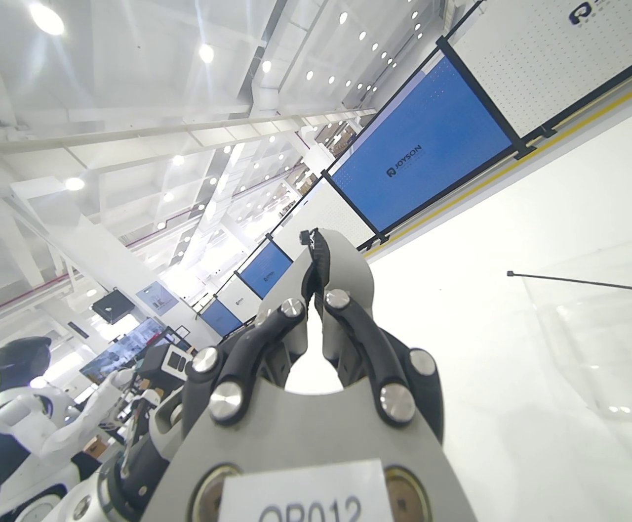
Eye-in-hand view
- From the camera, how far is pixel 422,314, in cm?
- Somewhere near 31.8 cm.
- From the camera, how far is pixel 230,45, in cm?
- Somewhere near 522.5 cm.
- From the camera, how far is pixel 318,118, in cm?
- Somewhere near 797.1 cm.
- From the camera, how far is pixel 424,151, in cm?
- Somewhere near 212.0 cm.
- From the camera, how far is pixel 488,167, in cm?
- Somewhere near 200.7 cm.
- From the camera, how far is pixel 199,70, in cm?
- Somewhere near 533.1 cm.
